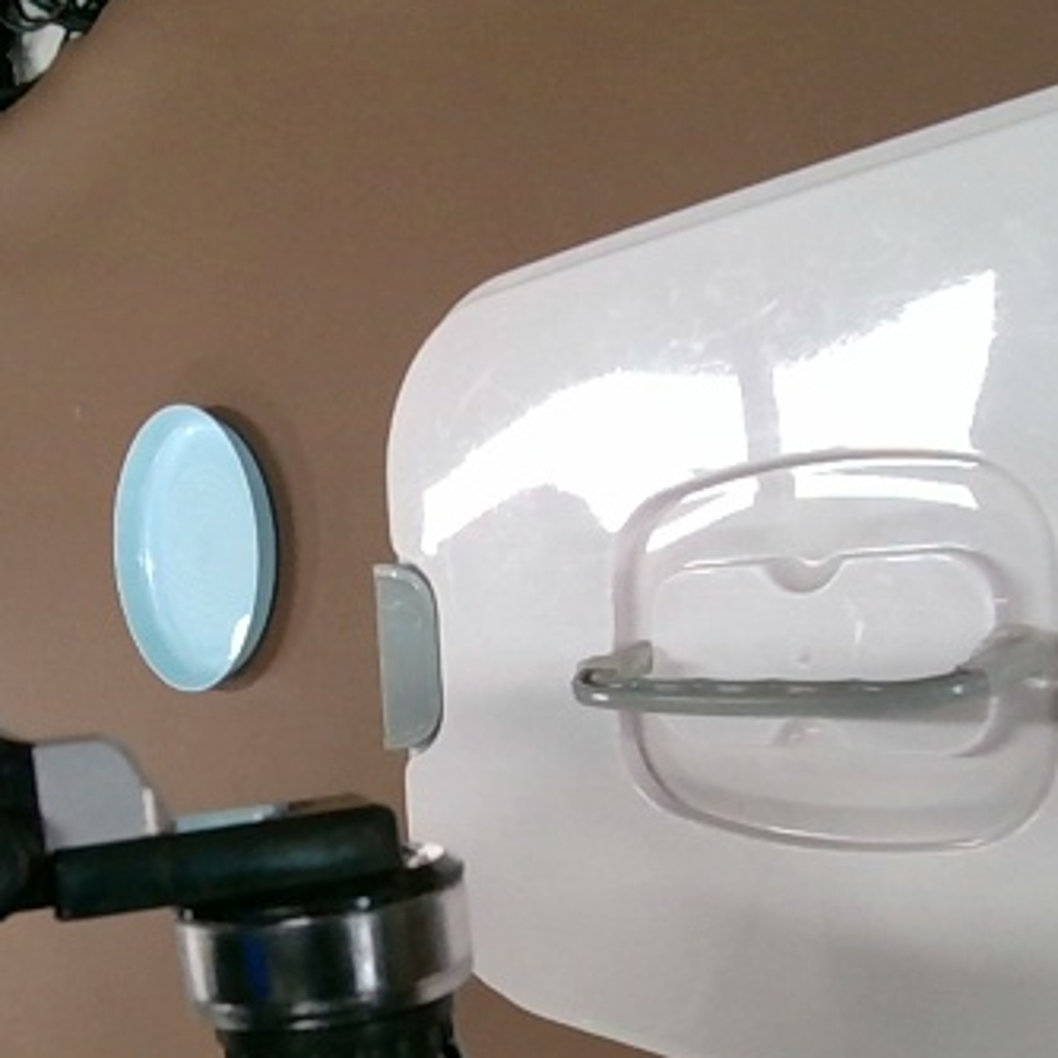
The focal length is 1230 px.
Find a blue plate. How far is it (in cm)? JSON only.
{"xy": [194, 521], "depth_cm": 79.5}
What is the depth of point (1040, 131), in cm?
25.3
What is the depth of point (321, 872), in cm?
14.2
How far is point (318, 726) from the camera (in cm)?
72.9
